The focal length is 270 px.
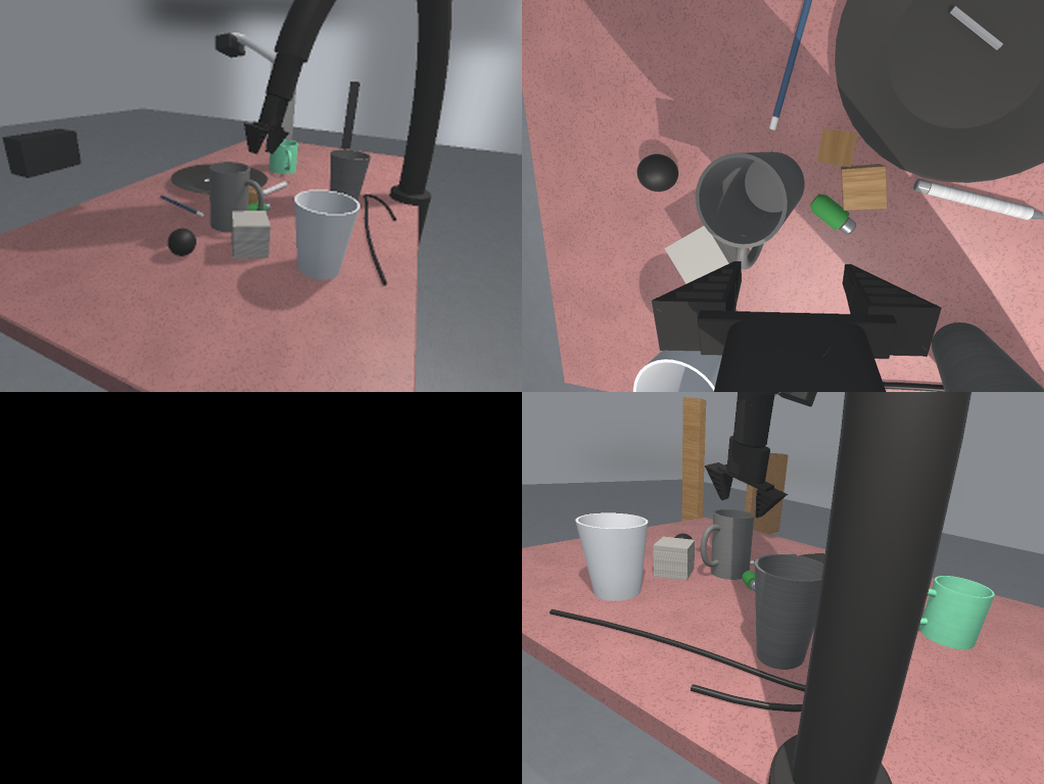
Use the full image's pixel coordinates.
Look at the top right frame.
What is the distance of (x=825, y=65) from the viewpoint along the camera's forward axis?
274 millimetres

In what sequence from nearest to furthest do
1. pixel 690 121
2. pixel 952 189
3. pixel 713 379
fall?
pixel 713 379
pixel 952 189
pixel 690 121

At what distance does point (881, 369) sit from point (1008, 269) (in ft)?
0.58

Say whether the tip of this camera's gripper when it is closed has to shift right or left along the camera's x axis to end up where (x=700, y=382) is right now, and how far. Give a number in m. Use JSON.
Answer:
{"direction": "left", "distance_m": 0.100}

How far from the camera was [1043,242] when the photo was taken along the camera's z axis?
0.864 ft

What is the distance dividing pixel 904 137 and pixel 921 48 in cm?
8.2

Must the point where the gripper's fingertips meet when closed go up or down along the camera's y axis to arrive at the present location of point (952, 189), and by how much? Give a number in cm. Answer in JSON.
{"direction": "up", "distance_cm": 5.6}

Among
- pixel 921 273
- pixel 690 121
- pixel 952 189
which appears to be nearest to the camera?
pixel 952 189

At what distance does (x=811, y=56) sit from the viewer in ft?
0.90

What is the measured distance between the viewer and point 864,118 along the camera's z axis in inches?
10.27

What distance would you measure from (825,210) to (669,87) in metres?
0.23

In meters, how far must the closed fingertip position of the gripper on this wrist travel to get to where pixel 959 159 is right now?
0.20

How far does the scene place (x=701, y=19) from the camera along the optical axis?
29.0 centimetres

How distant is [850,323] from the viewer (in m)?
0.12

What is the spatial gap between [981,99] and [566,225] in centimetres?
51.3

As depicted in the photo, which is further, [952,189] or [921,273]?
[921,273]

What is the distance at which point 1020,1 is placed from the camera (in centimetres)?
23.2

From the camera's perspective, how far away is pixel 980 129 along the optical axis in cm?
25.3

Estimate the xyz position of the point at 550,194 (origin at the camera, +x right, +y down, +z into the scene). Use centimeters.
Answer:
(-31.6, -0.2, 36.7)

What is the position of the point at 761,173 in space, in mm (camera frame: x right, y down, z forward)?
(-25, -25, 302)

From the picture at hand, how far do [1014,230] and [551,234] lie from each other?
1.854ft

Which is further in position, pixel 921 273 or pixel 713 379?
pixel 921 273

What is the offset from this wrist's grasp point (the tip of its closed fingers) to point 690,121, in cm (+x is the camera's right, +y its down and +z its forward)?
(-11.4, -13.5, 13.7)

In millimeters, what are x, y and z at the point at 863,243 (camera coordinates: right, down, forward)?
(88, 52, 297)

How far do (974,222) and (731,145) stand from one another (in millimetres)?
269

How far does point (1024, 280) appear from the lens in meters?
0.27

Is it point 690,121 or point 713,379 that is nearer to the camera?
point 713,379
